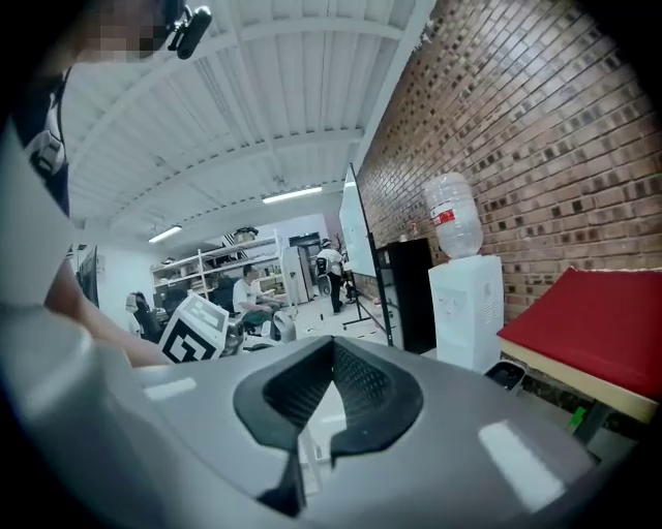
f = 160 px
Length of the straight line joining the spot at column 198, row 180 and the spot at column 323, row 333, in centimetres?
Somewhere around 325.9 cm.
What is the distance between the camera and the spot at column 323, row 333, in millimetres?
Estimated at 2179 mm.
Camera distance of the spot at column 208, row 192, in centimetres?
Its depth is about 240.3 cm.
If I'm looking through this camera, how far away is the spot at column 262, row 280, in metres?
Looks like 2.929 m.
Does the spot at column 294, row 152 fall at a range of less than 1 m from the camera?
no
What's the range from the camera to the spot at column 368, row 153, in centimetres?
185.1 cm, roughly.
